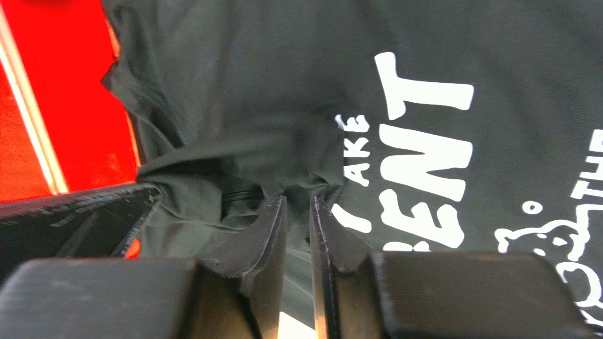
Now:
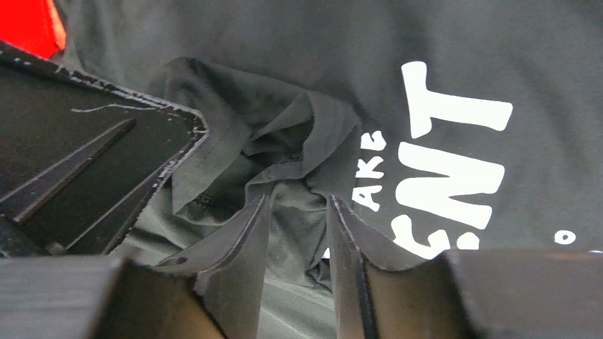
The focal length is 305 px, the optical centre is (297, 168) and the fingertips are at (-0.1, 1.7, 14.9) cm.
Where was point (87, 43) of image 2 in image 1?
[135, 54]
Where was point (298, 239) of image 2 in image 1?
[302, 211]
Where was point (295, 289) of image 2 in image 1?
[303, 255]
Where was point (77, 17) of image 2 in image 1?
[127, 33]
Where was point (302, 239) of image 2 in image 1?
[305, 211]
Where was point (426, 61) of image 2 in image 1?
[394, 51]
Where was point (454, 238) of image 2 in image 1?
[434, 210]
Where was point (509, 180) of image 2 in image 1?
[477, 155]
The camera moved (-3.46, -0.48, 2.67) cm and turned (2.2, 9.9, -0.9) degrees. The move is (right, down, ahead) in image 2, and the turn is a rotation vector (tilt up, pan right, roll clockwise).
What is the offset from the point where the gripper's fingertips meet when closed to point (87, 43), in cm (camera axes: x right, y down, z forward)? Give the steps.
Match in image 1: (135, 54)
Lens distortion: small
Corrected for the turn = (135, 54) rotated by (-2.2, -9.9, 0.9) degrees = (65, 52)
Shift in x = 65 - 87 = -22 px
Pixels from centre = 65 - 297 = -232 px
Depth = (focal length · move right - pixels from centre · move ahead) / shift = (305 · (-3.46) - (-232) · 2.67) / (-22) = (-1055.3 - (-619.44)) / (-22) = -435.86 / (-22) = 19.8 cm
Right of the camera ≈ -13.9 cm
Down from the camera ≈ -8.2 cm
From the fingertips = (right, down, depth) - fingertips = (-13.9, -8.2, 19.8) - (-0.1, 1.7, 14.9) = (-13.8, -9.9, 4.9) cm
Between the fingers? no
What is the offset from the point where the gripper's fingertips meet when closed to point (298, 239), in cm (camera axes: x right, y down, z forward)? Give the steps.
Match in image 1: (302, 211)
Lens distortion: small
Corrected for the turn = (302, 211) rotated by (-2.2, -9.9, 0.9) degrees = (248, 223)
Shift in x = 248 - 298 = -50 px
Pixels from centre = 248 - 297 = -49 px
Depth = (focal length · move right - pixels from centre · move ahead) / shift = (305 · (-3.46) - (-49) · 2.67) / (-50) = (-1055.3 - (-130.83)) / (-50) = -924.47 / (-50) = 18.5 cm
Right of the camera = (x - centre x) · depth / focal length = (298 - 297) · 18.5 / 305 = 0.1 cm
Down from the camera = (y - centre y) · depth / focal length = (239 - 168) · 18.5 / 305 = 4.3 cm
From the fingertips = (right, down, depth) - fingertips = (0.1, 4.3, 18.5) - (-0.1, 1.7, 14.9) = (0.2, 2.6, 3.6) cm
Between the fingers? no
